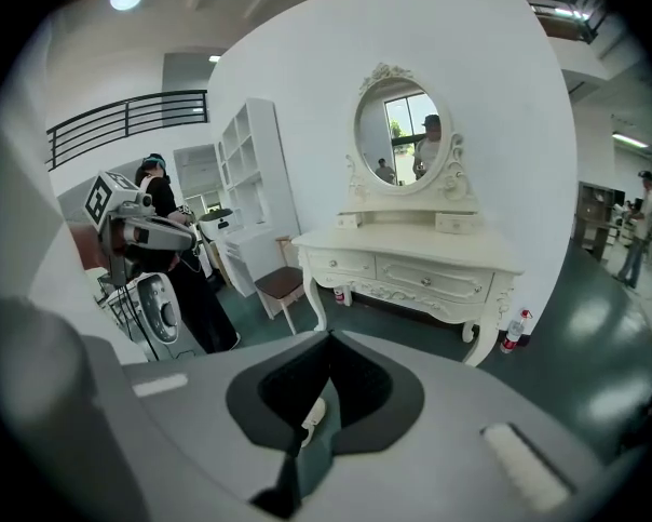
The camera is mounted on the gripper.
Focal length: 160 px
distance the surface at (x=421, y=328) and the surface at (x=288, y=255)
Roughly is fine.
About 50 in.

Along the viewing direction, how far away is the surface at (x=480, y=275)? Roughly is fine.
I'd say 14 in.

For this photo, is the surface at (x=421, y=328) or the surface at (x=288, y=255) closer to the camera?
The closer one is the surface at (x=421, y=328).

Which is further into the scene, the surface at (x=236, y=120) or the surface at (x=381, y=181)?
I'd go with the surface at (x=236, y=120).

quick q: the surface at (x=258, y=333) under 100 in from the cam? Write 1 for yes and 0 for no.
1

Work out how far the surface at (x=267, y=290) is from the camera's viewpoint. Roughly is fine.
About 47 in.

